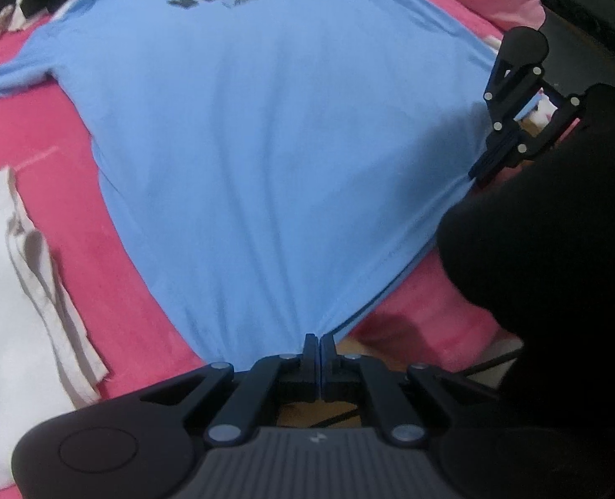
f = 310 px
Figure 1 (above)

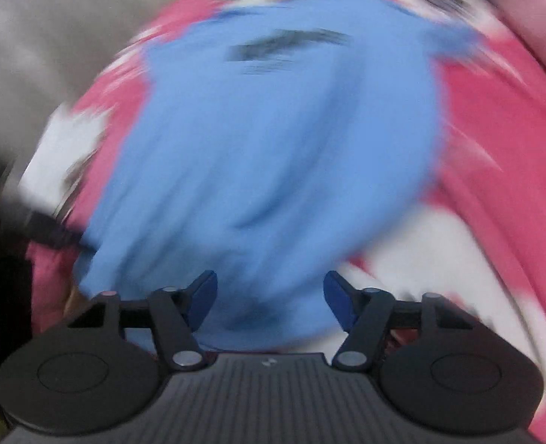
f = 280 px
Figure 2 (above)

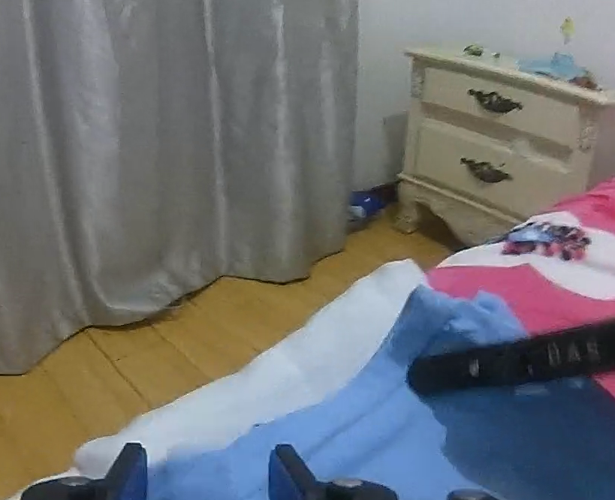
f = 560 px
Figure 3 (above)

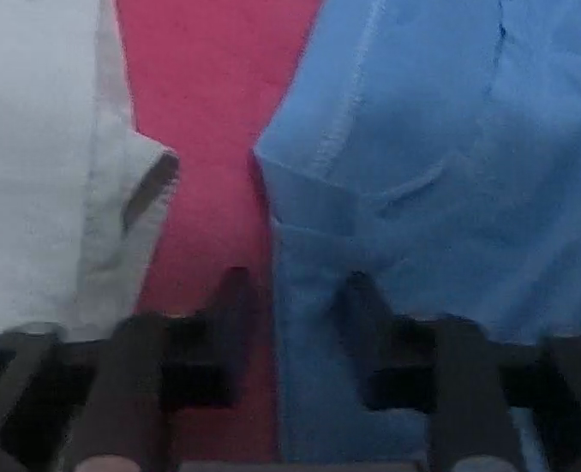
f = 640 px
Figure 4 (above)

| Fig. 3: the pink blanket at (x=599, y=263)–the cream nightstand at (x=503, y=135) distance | 95.7 cm |
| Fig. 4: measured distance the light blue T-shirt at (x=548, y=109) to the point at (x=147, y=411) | 18.4 cm |
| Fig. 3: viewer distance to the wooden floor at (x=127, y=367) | 110.7 cm |
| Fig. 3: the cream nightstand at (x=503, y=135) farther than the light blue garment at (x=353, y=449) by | 110.7 cm |
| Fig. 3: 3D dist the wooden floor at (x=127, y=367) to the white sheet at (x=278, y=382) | 95.1 cm |
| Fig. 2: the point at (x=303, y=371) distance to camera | 5.5 cm |
